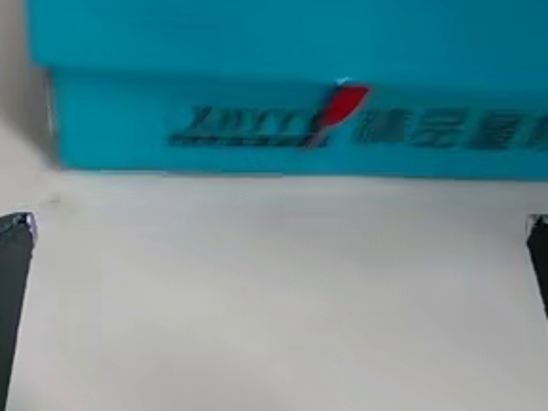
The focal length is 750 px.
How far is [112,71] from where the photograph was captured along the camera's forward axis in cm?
19.4

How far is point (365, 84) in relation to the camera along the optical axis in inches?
8.18

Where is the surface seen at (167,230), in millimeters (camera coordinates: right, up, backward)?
(-30, -7, -209)

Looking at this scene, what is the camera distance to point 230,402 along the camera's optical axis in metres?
0.177

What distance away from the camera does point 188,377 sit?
0.180 metres

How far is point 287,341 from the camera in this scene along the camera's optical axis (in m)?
0.191

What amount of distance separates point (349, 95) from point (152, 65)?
57mm

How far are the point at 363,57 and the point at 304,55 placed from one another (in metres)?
0.016

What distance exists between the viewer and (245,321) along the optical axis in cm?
19.3

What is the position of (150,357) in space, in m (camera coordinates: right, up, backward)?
(-0.030, -0.037, -0.182)

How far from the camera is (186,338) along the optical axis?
0.187m

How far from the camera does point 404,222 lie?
226 millimetres

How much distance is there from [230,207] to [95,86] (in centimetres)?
5.2

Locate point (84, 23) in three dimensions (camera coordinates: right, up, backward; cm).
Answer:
(-4.7, 4.5, -18.3)

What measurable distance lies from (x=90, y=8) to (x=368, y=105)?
3.28 inches

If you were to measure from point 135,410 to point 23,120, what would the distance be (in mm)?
105

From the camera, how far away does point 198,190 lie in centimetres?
22.1
